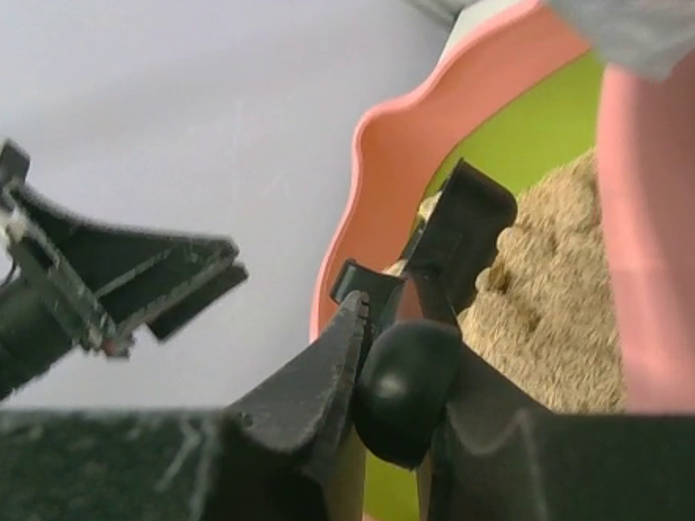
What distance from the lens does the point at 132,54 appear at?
2.442 feet

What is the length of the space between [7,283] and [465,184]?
29.9cm

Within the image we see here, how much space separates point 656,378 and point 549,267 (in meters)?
0.211

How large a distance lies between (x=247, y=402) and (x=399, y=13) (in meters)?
0.868

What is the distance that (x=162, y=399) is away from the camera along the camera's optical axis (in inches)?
31.07

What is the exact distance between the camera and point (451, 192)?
0.191 metres

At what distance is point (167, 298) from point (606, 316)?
245mm

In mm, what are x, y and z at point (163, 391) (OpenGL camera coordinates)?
(-227, -163, -788)

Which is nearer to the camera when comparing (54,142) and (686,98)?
(686,98)

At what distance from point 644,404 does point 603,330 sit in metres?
0.156

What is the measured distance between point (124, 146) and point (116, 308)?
0.458 metres

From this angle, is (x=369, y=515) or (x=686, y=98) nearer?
(x=686, y=98)

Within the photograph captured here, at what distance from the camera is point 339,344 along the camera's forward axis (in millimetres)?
108

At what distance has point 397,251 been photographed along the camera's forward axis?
0.443 metres

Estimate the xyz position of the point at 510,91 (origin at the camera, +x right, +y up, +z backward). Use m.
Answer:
(0.108, 0.112, -0.392)

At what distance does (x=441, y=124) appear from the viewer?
0.421 metres

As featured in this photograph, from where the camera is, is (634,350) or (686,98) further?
(686,98)

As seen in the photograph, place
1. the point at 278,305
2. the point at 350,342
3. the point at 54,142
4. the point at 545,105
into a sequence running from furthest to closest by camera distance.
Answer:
1. the point at 278,305
2. the point at 54,142
3. the point at 545,105
4. the point at 350,342

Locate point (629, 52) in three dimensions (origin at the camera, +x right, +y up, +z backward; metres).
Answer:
(0.053, 0.039, -0.109)

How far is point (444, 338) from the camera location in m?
0.095

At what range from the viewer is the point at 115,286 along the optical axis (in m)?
0.349

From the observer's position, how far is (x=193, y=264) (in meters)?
0.358

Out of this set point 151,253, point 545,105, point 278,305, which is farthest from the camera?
point 278,305
